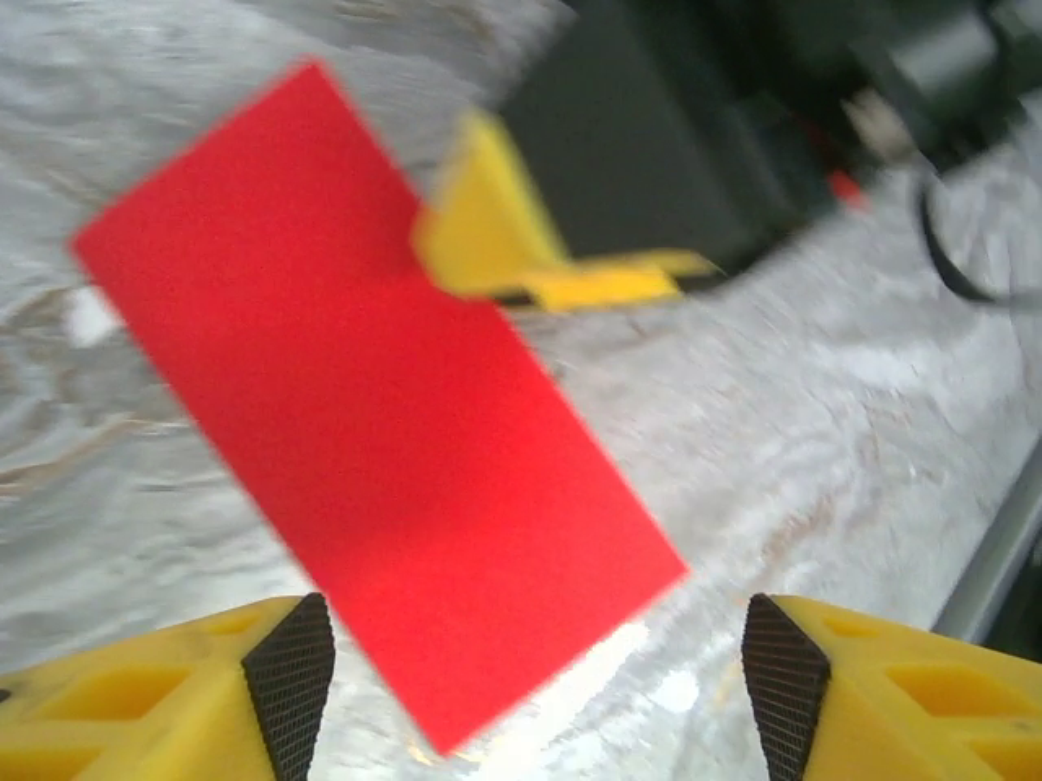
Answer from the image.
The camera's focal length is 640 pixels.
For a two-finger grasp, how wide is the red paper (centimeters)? 9.1
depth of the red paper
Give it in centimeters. 18.6
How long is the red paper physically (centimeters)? 18.9
